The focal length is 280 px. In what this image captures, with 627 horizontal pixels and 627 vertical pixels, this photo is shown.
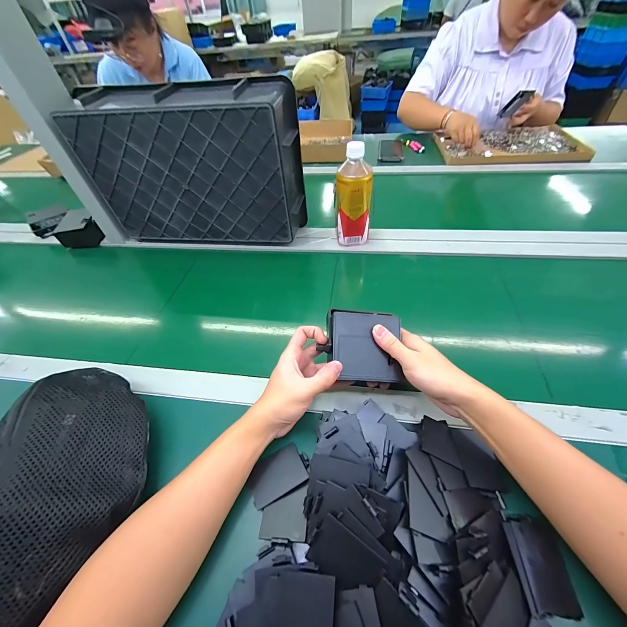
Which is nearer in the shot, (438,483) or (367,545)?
(367,545)

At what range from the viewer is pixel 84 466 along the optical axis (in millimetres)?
276

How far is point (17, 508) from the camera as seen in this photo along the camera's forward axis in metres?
0.23

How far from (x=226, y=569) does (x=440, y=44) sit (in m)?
1.42

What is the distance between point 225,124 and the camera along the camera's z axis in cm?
43.3

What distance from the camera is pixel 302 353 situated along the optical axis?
34.5 centimetres

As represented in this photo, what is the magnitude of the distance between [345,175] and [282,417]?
1.396ft

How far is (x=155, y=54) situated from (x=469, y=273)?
1.32m

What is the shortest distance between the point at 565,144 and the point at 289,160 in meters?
0.90

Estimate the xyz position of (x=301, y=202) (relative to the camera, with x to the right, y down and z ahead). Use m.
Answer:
(-0.026, -0.230, 0.581)

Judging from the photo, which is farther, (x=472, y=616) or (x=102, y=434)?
(x=102, y=434)

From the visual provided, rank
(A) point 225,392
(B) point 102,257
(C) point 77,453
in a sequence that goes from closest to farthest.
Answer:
(C) point 77,453
(A) point 225,392
(B) point 102,257

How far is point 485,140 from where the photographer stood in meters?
0.92

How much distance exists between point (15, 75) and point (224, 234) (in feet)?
1.24

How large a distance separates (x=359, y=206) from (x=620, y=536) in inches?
19.83

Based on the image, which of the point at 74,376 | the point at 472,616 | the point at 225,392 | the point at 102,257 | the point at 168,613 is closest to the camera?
the point at 472,616

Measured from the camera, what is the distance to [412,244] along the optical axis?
57.6 centimetres

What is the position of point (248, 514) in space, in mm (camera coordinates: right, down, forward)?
(-69, 213, 297)

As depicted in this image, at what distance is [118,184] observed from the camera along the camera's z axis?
543 millimetres

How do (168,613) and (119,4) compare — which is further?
(119,4)

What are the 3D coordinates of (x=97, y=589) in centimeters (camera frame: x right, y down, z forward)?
(-16.2, 20.8, 21.0)

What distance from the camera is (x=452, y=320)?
0.56 metres

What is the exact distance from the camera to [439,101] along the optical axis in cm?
100.5
